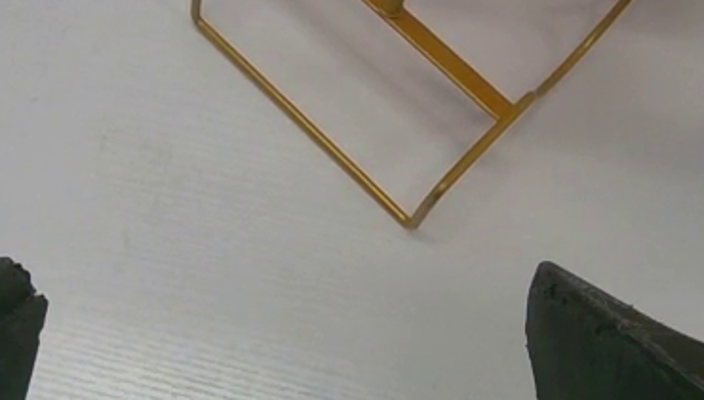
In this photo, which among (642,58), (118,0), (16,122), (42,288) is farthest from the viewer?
(642,58)

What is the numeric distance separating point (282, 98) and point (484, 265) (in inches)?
4.92

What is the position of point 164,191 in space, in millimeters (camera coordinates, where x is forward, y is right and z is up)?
(377, -87, 4)

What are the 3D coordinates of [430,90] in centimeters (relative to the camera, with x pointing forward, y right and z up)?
(42.1, 3.9, 5.6)

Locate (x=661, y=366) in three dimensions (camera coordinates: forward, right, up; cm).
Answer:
(9.5, 3.5, -1.9)

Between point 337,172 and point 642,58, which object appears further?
point 642,58

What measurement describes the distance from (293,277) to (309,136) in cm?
7.2

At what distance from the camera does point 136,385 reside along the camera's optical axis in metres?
0.34

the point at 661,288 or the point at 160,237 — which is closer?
the point at 160,237

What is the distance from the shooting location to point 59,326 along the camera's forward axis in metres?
0.35

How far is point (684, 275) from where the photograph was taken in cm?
40.4

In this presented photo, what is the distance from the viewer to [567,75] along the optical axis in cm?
43.8

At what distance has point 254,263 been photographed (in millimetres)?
371

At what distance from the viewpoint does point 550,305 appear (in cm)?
13.6

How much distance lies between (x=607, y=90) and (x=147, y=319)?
0.26 m

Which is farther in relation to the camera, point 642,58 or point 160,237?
point 642,58

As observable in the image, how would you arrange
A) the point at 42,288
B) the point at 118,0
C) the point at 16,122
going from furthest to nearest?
the point at 118,0 → the point at 16,122 → the point at 42,288

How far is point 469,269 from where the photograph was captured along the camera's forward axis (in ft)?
1.27

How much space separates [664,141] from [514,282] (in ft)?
0.39

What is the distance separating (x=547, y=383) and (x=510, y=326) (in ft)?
0.81

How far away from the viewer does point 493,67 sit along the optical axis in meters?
0.43

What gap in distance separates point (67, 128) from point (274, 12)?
0.12m

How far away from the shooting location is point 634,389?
0.10 metres
